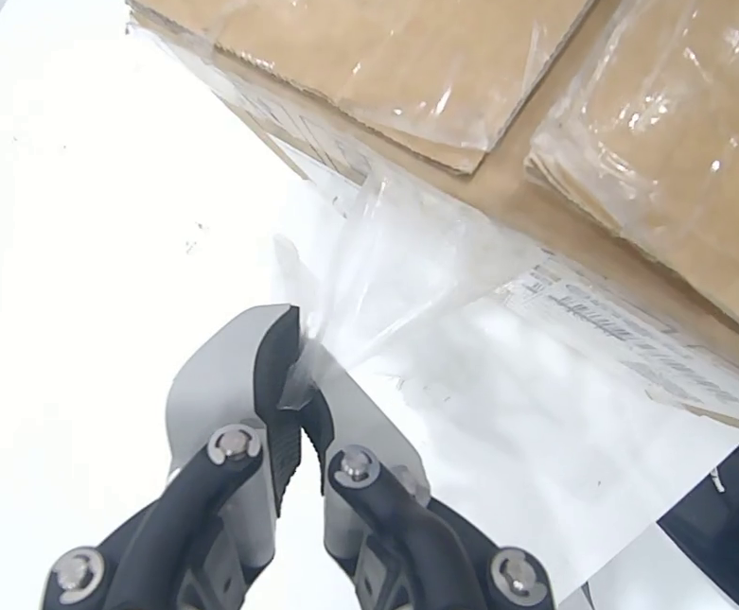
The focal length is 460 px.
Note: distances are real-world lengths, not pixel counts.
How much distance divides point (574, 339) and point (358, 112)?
0.18m

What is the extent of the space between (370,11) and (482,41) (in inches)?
1.11

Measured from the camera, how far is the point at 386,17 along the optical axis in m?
0.11

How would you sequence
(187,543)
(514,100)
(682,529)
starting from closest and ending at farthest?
1. (187,543)
2. (514,100)
3. (682,529)

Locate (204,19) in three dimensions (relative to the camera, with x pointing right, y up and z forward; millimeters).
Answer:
(-45, 80, 125)

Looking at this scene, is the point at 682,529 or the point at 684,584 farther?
the point at 682,529

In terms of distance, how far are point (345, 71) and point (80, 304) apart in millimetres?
296

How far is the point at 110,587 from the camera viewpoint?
2.35 inches

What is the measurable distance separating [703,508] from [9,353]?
782 millimetres

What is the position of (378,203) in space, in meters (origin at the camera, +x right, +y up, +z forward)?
(0.002, 0.026, 0.120)

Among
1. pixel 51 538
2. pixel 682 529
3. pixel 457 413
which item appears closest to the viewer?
pixel 457 413

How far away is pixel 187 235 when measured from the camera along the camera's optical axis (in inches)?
11.92

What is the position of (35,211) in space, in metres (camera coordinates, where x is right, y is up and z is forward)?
(-0.263, 0.077, 0.325)

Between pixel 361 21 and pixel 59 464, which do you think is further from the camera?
pixel 59 464

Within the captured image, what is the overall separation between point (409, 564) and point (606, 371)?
220 mm

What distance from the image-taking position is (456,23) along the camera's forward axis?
0.11m

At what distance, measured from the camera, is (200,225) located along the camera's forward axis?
11.86 inches

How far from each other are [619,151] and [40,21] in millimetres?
438

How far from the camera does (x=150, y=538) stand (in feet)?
0.21

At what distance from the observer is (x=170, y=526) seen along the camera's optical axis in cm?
6.8

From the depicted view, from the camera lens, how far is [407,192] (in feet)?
0.39

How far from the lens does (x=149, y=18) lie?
13.0 cm

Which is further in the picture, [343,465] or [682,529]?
[682,529]
